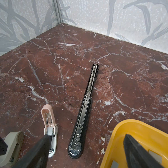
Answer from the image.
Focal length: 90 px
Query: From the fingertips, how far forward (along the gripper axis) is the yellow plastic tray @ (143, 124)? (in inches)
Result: 3.1 in
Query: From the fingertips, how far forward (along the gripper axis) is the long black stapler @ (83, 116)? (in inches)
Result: 5.0 in
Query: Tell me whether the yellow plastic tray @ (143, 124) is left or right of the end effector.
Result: Right
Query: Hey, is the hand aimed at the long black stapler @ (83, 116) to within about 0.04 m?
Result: No
